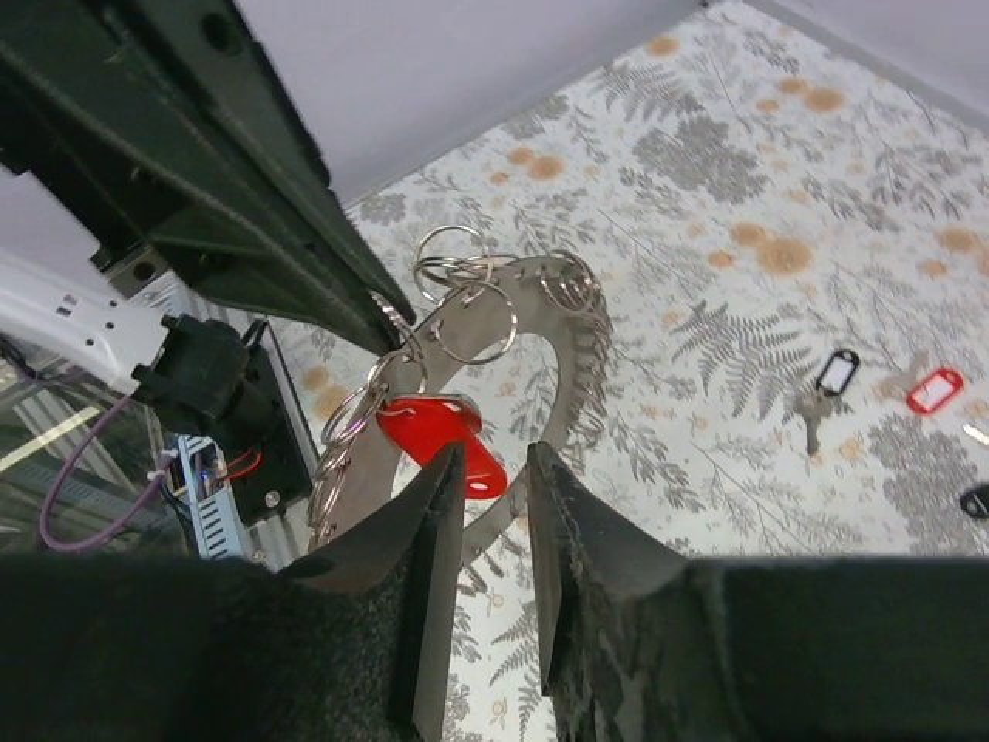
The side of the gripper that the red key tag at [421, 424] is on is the left.
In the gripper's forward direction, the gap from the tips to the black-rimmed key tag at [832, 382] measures 0.227 meters.
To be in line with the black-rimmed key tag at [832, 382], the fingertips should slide 0.267 meters right.
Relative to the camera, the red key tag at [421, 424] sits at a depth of 0.164 meters.
